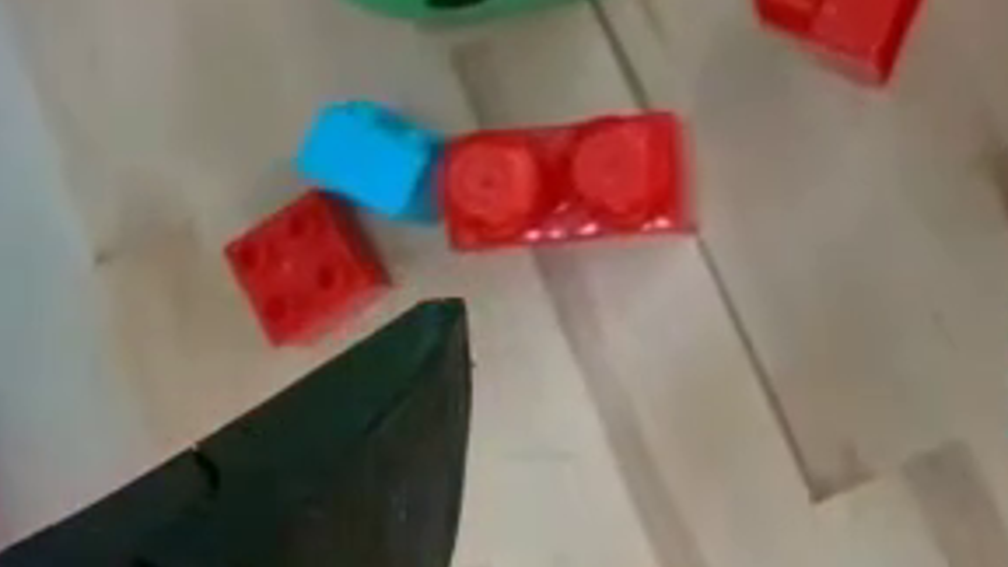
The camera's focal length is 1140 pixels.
the small blue block seen at (365, 155) width (inches):
1.4
the small red block seen at (306, 264) span across (inches):
1.4
measured depth of the small red block seen at (306, 264) (inches):
12.0
the red two-stud block seen at (565, 187) depth from viewpoint (inches):
11.3
